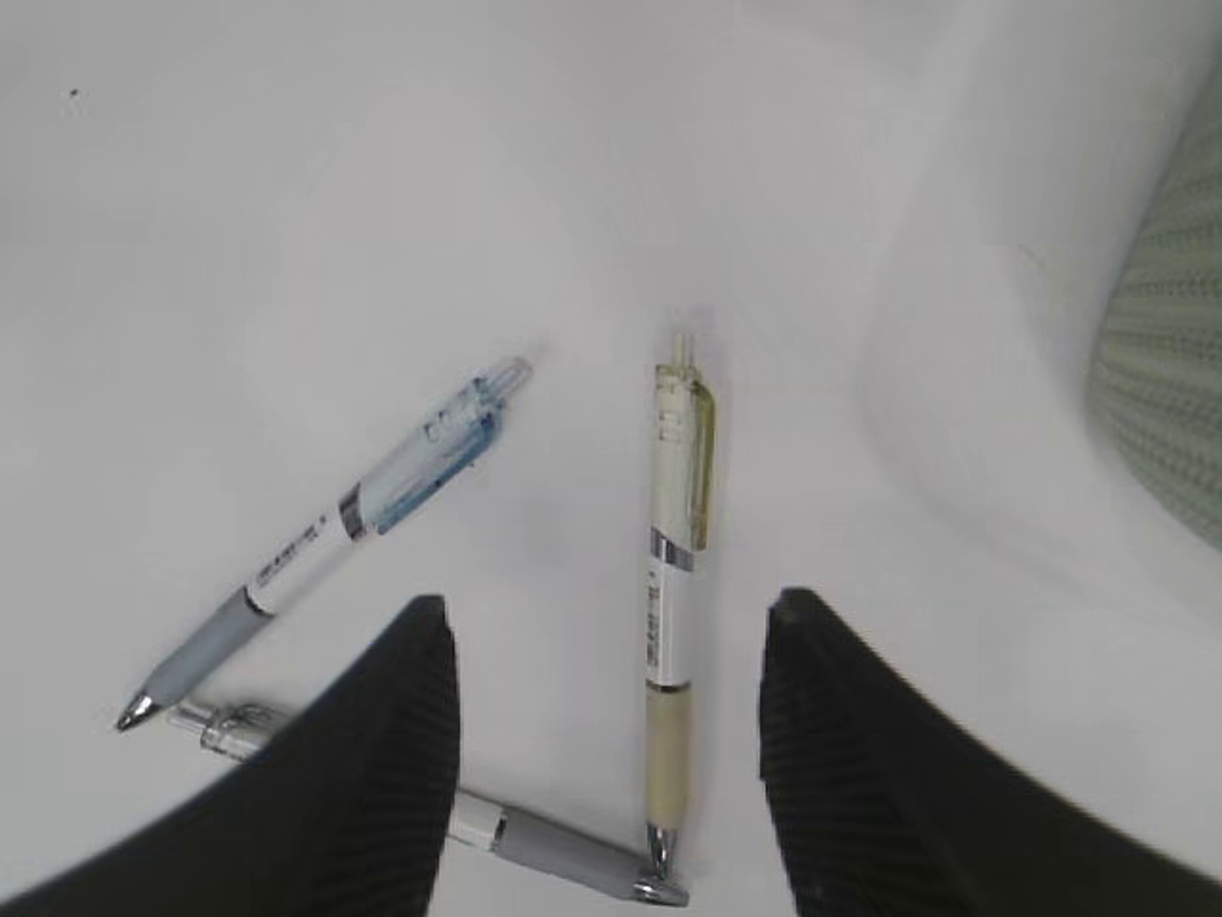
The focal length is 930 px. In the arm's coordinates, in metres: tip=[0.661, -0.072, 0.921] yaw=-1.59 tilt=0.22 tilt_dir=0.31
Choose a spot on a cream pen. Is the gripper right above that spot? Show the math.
Cream pen: at (673, 574)
Spot straight below the gripper: (631, 414)
Gap right in the image ≈ 0.011 m
Gap up in the image ≈ -0.040 m
Image right, in the arm's axes = (cos(yaw), sin(yaw)) = (cos(-1.59), sin(-1.59)) = (-0.019, -1.000)
Image up, in the arm's axes = (-sin(yaw), cos(yaw)) = (1.000, -0.019)
Move = gap right × image right + gap up × image up = 0.011 × (-0.019, -1.000) + (-0.040) × (1.000, -0.019) = (-0.040, -0.010) m
Goal = tip + move = (0.661, -0.072) + (-0.040, -0.010) = (0.621, -0.082) m
Distance to move = √((-0.040)² + (-0.010)²) = 0.041 m
Lined up (within 0.02 m)? 0.041 ≥ 0.02, so no
